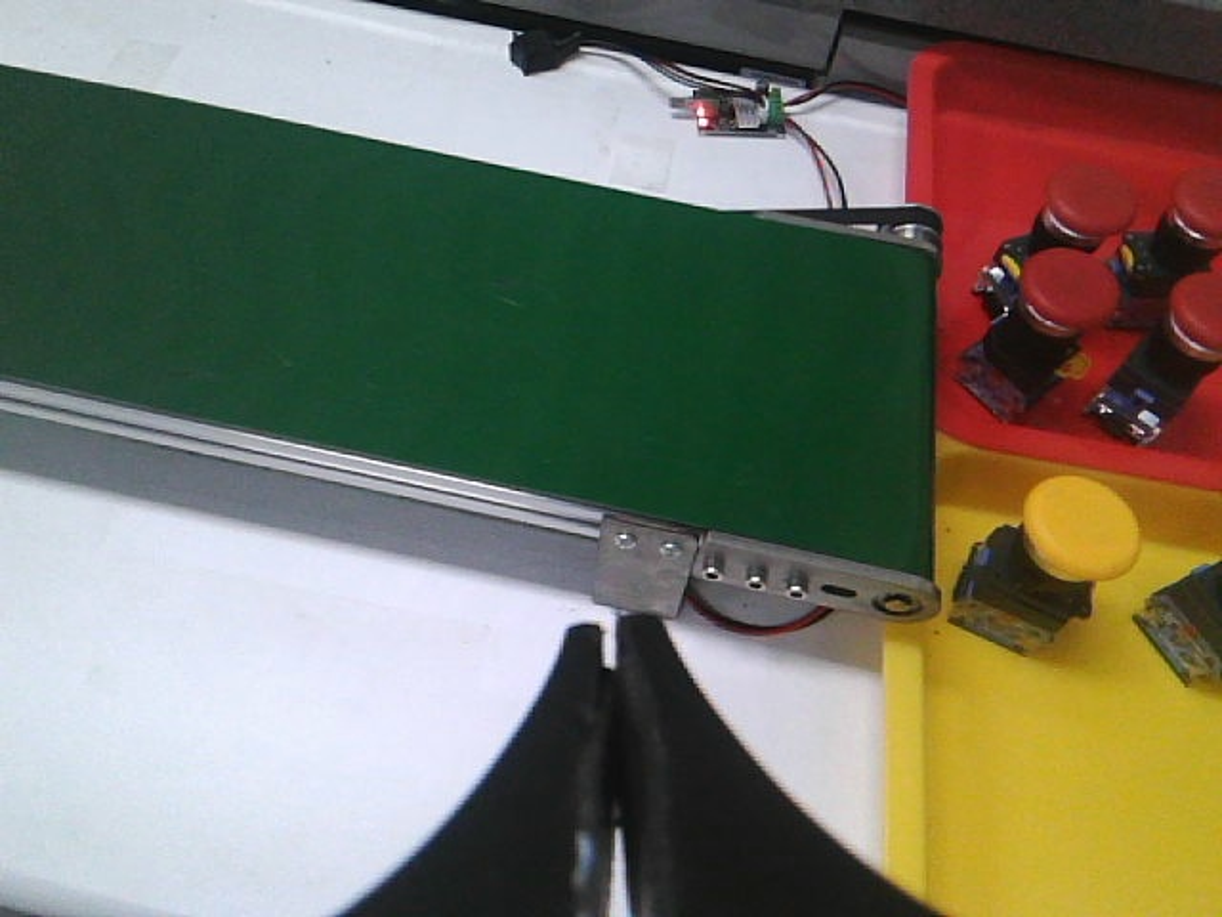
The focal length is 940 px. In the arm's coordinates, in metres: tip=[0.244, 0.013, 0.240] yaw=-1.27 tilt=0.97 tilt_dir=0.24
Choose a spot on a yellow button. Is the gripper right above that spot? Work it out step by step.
Yellow button: at (1083, 539)
Where the gripper would land: below the picture
Error right in the picture ≈ 0.163 m
Error up in the picture ≈ 0.107 m
Picture right, in the arm's axes = (cos(yaw), sin(yaw)) = (cos(-1.27), sin(-1.27)) = (0.296, -0.955)
Picture up, in the arm's axes = (-sin(yaw), cos(yaw)) = (0.955, 0.296)
Move = error right · picture right + error up · picture up = 0.163 · (0.296, -0.955) + 0.107 · (0.955, 0.296) = (0.150, -0.124) m
Target = tip + move = (0.244, 0.013) + (0.150, -0.124) = (0.394, -0.111) m
Length of the move = √(0.150² + (-0.124)²) = 0.195 m
Lined up (within 0.02 m)? 0.195 ≥ 0.02, so no
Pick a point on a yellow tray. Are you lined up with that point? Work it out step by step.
Yellow tray: at (1054, 788)
Where the gripper would land: below the picture
Error right in the picture ≈ 0.172 m
Error up in the picture ≈ 0.049 m
Picture right, in the arm's axes = (cos(yaw), sin(yaw)) = (cos(-1.27), sin(-1.27)) = (0.296, -0.955)
Picture up, in the arm's axes = (-sin(yaw), cos(yaw)) = (0.955, 0.296)
Move = error right · picture right + error up · picture up = 0.172 · (0.296, -0.955) + 0.049 · (0.955, 0.296) = (0.098, -0.150) m
Target = tip + move = (0.244, 0.013) + (0.098, -0.150) = (0.342, -0.137) m
Length of the move = √(0.098² + (-0.150)²) = 0.179 m
Lined up (within 0.02 m)? 0.179 ≥ 0.02, so no
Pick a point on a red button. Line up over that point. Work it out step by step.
Red button: at (1093, 201)
Where the gripper would land: below the picture
Error right in the picture ≈ 0.211 m
Error up in the picture ≈ 0.261 m
Picture right, in the arm's axes = (cos(yaw), sin(yaw)) = (cos(-1.27), sin(-1.27)) = (0.296, -0.955)
Picture up, in the arm's axes = (-sin(yaw), cos(yaw)) = (0.955, 0.296)
Move = error right · picture right + error up · picture up = 0.211 · (0.296, -0.955) + 0.261 · (0.955, 0.296) = (0.312, -0.124) m
Target = tip + move = (0.244, 0.013) + (0.312, -0.124) = (0.556, -0.111) m
Length of the move = √(0.312² + (-0.124)²) = 0.336 m
Lined up before moving (within 0.02 m)? 0.336 ≥ 0.02, so no
